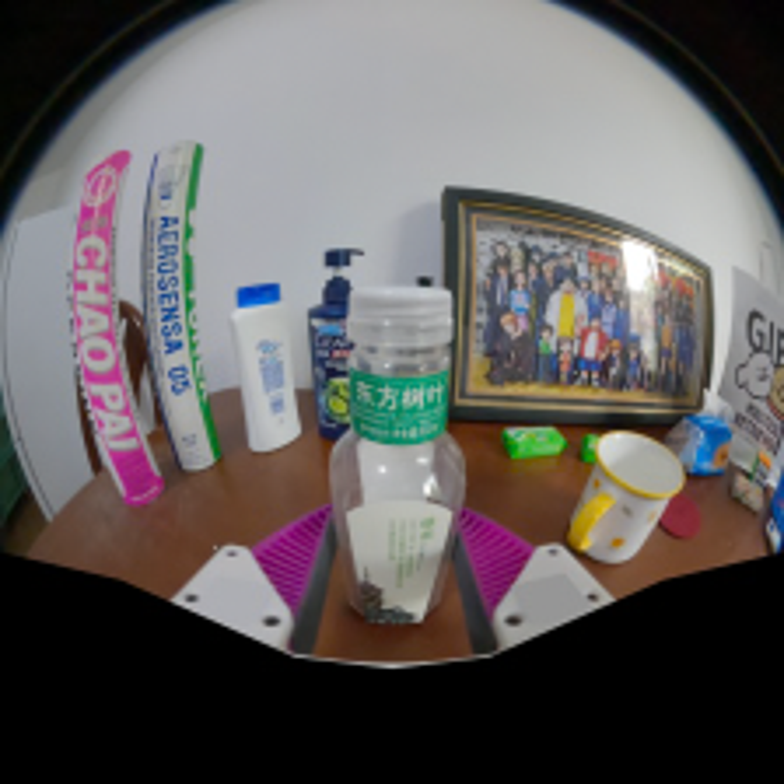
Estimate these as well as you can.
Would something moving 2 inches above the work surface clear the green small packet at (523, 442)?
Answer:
yes
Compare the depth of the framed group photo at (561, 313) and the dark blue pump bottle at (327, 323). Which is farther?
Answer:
the framed group photo
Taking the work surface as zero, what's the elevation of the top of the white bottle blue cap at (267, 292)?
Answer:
around 7.7 inches
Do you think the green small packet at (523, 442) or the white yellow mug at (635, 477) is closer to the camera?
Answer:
the white yellow mug
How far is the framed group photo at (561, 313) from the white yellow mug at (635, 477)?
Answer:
around 10.5 inches
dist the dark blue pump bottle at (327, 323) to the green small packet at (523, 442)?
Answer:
around 10.6 inches
